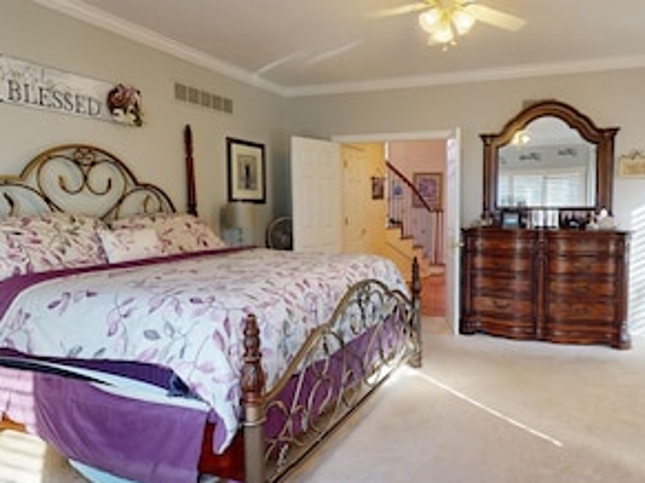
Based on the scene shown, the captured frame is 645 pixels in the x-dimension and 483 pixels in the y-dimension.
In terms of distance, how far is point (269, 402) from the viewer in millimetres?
2124

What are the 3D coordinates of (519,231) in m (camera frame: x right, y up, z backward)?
(1.91, 0.09, -4.43)

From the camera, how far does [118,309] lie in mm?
2400

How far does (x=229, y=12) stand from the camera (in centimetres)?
376

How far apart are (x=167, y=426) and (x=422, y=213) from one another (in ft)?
23.4

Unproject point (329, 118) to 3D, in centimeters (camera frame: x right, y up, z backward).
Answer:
(16, 145, -589)

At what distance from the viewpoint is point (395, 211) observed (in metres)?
8.54

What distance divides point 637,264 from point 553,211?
96 cm

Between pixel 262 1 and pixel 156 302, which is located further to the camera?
pixel 262 1

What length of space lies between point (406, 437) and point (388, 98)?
386cm

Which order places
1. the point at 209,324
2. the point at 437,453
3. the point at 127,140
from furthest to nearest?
the point at 127,140
the point at 437,453
the point at 209,324

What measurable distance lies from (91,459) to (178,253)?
1750 millimetres

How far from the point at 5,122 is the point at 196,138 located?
1.64 m

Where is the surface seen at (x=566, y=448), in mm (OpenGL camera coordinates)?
(1344, -1127, -2501)

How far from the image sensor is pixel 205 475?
7.36 ft

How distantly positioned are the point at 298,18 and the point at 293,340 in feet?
8.26

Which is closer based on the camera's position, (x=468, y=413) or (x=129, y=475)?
(x=129, y=475)

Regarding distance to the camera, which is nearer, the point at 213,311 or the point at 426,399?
the point at 213,311

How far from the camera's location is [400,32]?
12.8 ft

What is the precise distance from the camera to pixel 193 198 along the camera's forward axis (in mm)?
4868

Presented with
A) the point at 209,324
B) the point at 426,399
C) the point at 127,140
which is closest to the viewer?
the point at 209,324

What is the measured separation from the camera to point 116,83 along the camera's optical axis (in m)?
4.23

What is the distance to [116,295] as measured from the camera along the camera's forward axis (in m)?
2.48
